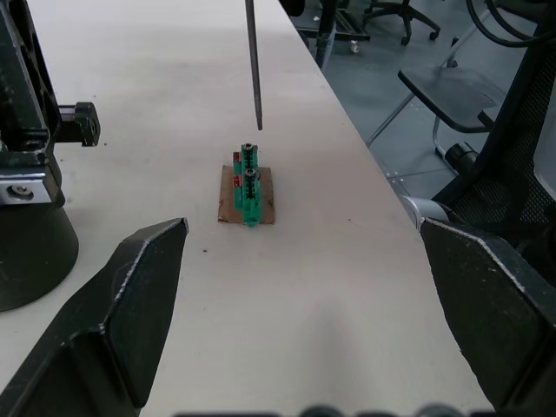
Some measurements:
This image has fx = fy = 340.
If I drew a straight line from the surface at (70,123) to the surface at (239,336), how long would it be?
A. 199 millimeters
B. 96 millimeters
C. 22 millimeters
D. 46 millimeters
B
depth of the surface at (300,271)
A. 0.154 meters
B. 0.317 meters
A
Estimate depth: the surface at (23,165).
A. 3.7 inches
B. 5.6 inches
A
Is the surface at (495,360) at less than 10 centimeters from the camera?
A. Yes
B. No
A
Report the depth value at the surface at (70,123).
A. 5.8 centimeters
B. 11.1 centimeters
B
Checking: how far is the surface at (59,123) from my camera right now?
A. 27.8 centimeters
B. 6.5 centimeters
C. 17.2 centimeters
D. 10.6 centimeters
D
